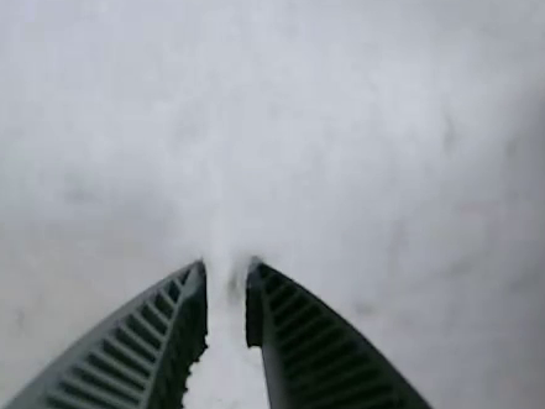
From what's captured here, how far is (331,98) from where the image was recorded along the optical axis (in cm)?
16.8

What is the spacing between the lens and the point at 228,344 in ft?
0.525

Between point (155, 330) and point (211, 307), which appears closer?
point (155, 330)

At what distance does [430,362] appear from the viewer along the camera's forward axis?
0.529ft

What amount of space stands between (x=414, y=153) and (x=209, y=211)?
0.063 metres

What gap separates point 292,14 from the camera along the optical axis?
17.0 centimetres

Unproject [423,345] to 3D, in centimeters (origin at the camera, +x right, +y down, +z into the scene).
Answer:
(4.2, 3.9, 16.2)

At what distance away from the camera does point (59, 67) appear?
16.6cm

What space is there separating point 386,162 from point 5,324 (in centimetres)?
12.0

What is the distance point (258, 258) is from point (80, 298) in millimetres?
53

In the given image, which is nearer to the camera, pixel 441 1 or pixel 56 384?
pixel 56 384

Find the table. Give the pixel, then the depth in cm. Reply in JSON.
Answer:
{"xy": [218, 68], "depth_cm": 16.8}

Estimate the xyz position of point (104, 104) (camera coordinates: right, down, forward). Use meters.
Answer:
(-0.051, -0.030, 0.166)

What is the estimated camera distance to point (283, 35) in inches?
6.68

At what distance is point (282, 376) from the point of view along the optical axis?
98 millimetres

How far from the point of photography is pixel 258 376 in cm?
15.9

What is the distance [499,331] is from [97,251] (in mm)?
117
